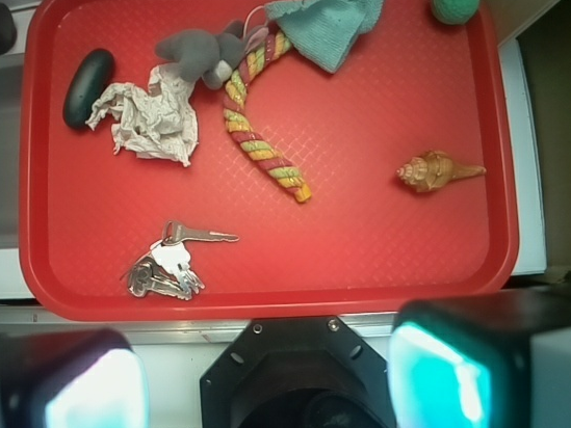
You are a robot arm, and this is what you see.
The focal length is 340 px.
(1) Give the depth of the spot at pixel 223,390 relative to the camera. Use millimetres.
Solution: Approx. 259 millimetres
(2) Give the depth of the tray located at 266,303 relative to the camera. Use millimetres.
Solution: Approx. 279 millimetres
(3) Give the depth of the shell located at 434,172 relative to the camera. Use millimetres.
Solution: Approx. 280 millimetres
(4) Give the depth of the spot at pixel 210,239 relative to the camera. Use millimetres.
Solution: Approx. 292 millimetres
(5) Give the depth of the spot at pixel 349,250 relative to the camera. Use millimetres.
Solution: Approx. 299 millimetres
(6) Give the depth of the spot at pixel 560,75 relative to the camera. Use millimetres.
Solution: Approx. 291 millimetres
